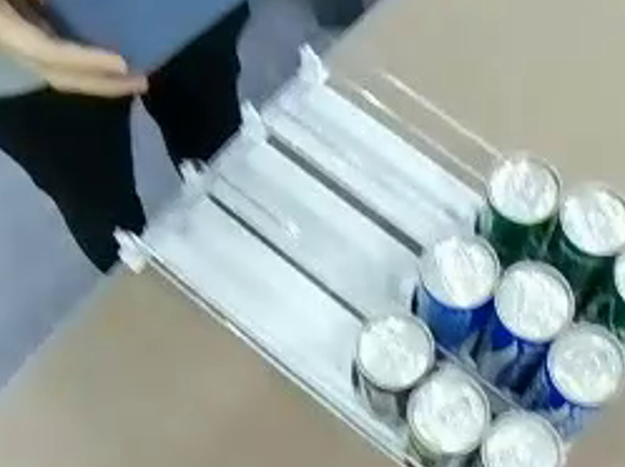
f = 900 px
what is distance of the dark Pepsi can seen at (460,267) to the camera
a) 306 mm
b) 582 mm
c) 160 mm
d) 84 mm
b
Edge to edge, how wide is the dark Pepsi can seen at (460,267)?
a) 28 mm
b) 47 mm
c) 79 mm
d) 16 mm
b
